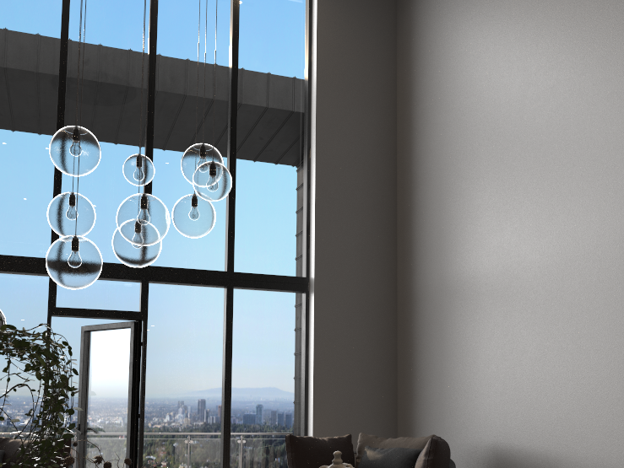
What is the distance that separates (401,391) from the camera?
768cm

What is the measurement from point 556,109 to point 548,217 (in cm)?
82

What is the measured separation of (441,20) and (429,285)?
2644 millimetres

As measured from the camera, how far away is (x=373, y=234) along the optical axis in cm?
810

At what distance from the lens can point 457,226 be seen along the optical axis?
6.95 meters

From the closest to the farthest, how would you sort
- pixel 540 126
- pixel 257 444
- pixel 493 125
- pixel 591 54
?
pixel 591 54 < pixel 540 126 < pixel 493 125 < pixel 257 444

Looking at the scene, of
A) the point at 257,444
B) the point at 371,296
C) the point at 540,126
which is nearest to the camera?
the point at 540,126

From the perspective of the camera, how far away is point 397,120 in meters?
8.49

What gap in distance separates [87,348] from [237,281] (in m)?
1.75

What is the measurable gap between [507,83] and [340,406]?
3.50 metres

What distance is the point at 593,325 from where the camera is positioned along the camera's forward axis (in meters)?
5.01

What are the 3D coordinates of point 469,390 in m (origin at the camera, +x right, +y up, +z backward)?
(1.39, -1.38, -6.42)

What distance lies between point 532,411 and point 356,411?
2.44m

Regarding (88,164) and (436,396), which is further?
(436,396)

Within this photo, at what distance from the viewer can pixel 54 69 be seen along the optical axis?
25.1ft

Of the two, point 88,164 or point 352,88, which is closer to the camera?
point 88,164

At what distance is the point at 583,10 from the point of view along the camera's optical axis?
5566mm

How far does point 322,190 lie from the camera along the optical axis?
8.01 m

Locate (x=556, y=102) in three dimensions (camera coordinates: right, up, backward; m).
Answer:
(1.84, 0.98, -5.73)

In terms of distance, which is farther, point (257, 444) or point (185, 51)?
point (185, 51)

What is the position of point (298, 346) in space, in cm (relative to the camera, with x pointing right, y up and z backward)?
(-14, -119, -781)

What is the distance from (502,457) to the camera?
5.81 meters

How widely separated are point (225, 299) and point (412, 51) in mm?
3351
